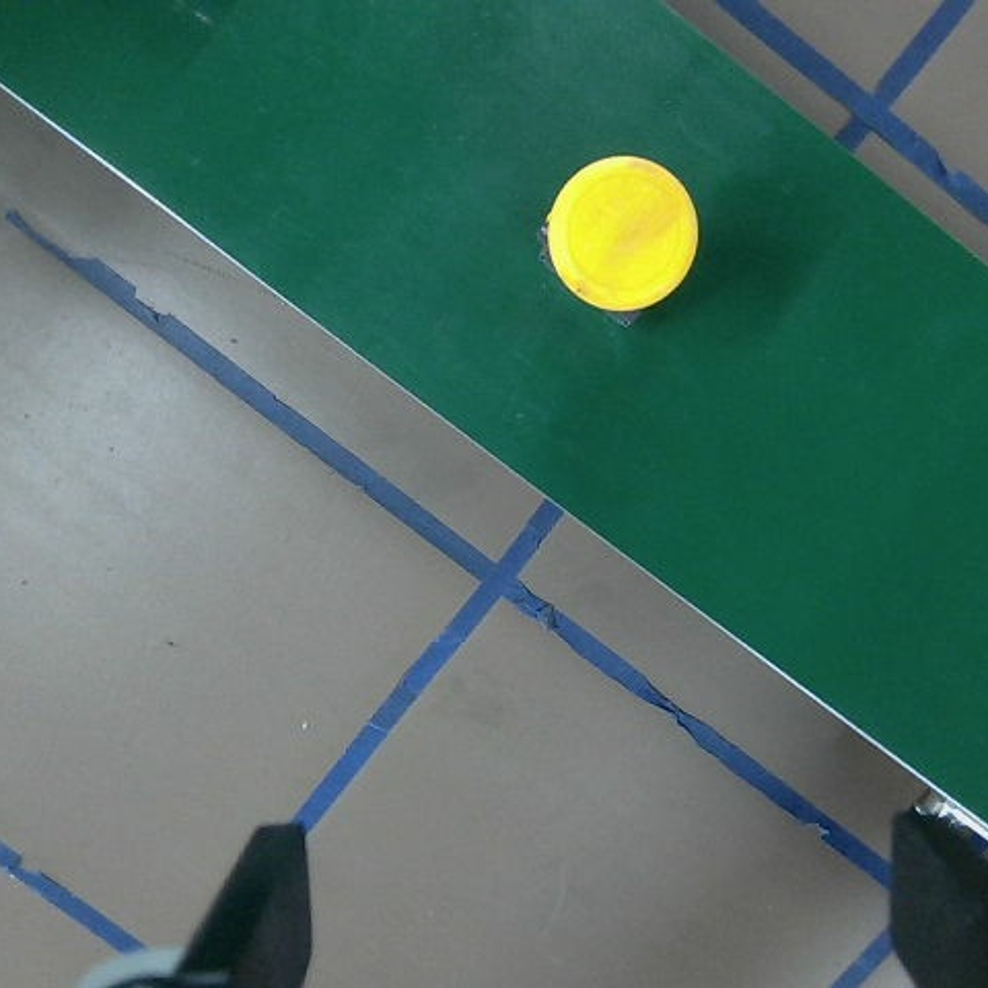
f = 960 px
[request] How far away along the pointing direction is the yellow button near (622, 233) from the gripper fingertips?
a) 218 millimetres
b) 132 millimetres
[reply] b) 132 millimetres
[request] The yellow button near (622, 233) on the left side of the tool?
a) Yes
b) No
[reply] b) No
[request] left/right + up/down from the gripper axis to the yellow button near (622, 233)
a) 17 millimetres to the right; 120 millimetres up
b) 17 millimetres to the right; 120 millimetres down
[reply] a) 17 millimetres to the right; 120 millimetres up
